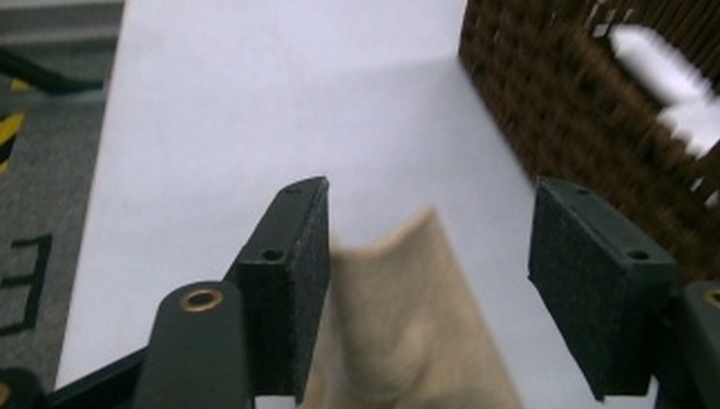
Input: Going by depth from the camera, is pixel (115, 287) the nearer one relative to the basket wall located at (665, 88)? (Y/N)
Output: Y.
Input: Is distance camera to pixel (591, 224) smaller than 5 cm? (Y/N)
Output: N.
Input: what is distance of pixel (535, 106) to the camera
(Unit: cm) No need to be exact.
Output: It's roughly 22 cm from the lens.
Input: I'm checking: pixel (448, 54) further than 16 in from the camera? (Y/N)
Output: N.
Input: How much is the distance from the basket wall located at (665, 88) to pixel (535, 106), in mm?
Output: I get 82 mm.
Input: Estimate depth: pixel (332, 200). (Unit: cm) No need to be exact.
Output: Pixel (332, 200) sits about 23 cm away.
